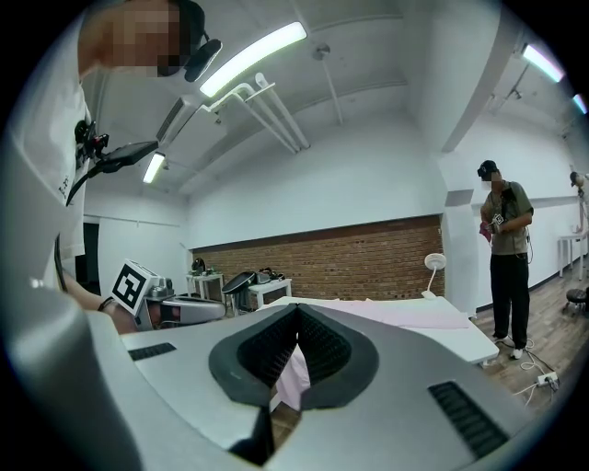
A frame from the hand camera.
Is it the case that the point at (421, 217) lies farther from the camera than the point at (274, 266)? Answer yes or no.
no
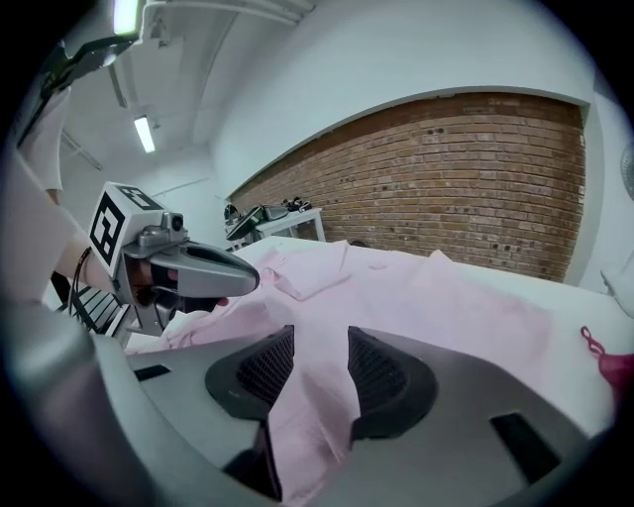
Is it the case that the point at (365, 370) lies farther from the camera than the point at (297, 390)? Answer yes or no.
no
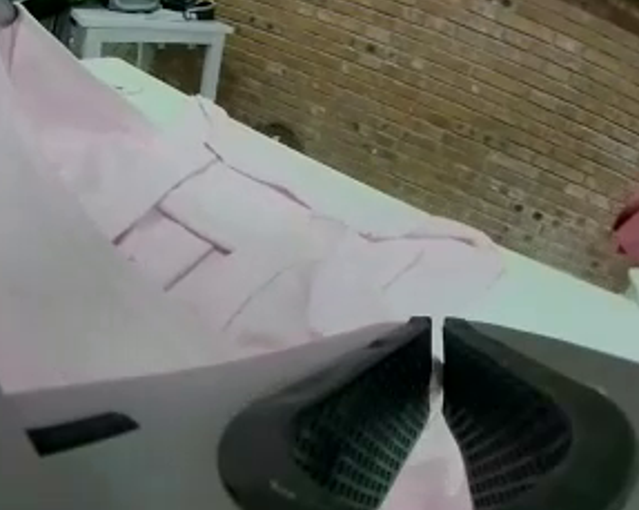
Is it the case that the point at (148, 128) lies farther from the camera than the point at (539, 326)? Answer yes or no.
yes
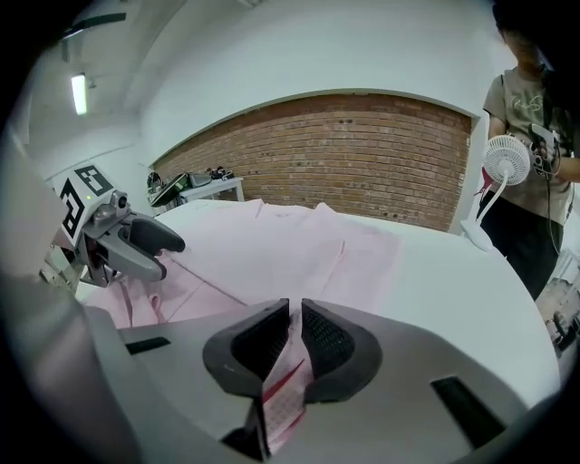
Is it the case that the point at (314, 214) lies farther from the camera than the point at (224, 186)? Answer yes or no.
no
